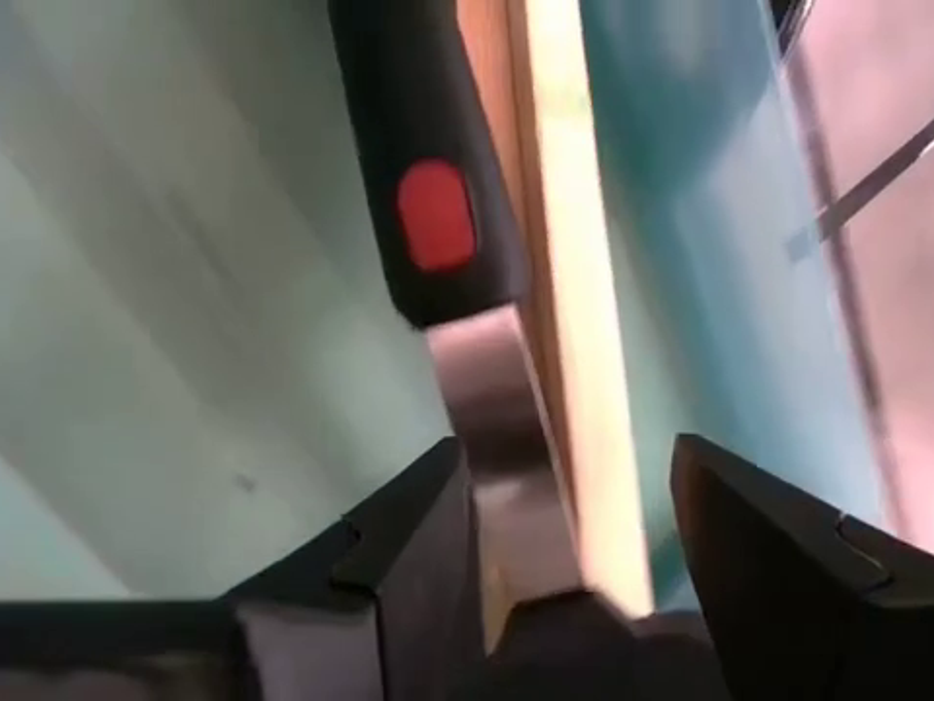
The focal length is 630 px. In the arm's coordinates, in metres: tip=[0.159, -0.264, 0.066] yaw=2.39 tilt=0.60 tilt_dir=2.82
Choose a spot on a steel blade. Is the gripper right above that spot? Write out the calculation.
Steel blade: pixel (477, 485)
Going straight down, the gripper lands at: (407, 384)
Gap right in the image ≈ -0.017 m (as if seen from straight overhead; perspective puts the point's pixel right of the landing spot)
Gap up in the image ≈ -0.004 m
Image right, in the arm's axes = (cos(yaw), sin(yaw)) = (cos(2.39), sin(2.39)) = (-0.731, 0.683)
Image up, in the arm's axes = (-sin(yaw), cos(yaw)) = (-0.683, -0.731)
Move = gap right · image right + gap up · image up = -0.017 · (-0.731, 0.683) + (-0.004) · (-0.683, -0.731) = (0.015, -0.009) m
New position = tip + move = (0.159, -0.264) + (0.015, -0.009) = (0.174, -0.273) m
Distance to move = √(0.015² + (-0.009)²) = 0.017 m
Lined up (within 0.02 m)? 0.017 < 0.02, so yes
